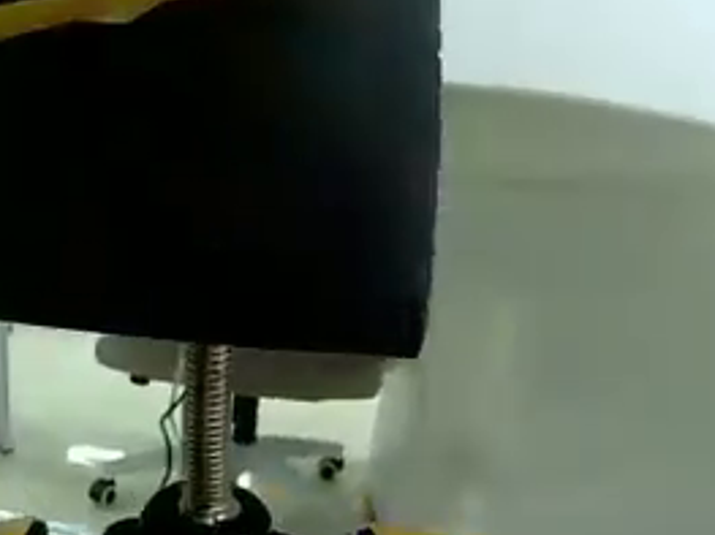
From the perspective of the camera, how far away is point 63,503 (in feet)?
3.439

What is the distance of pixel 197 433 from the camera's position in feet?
0.272

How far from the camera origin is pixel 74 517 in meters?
1.009

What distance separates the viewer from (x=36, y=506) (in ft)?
3.306

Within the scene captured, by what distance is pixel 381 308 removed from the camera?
0.053 meters

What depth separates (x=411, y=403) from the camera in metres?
0.904

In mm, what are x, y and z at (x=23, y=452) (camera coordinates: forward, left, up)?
(1213, 811, -481)

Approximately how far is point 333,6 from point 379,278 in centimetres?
2.5

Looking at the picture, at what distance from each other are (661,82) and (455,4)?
0.025 metres

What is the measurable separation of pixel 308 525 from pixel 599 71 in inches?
47.10

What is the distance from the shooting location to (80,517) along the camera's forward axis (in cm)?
101.2

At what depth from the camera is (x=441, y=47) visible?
0.049m

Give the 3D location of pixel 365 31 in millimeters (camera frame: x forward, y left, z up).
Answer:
(48, -1, 21)

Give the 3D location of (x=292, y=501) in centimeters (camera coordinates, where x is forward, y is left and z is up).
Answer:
(118.7, 12.3, -51.2)

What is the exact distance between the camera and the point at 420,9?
1.90 inches

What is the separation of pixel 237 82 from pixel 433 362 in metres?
0.763

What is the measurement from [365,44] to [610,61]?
0.027 metres
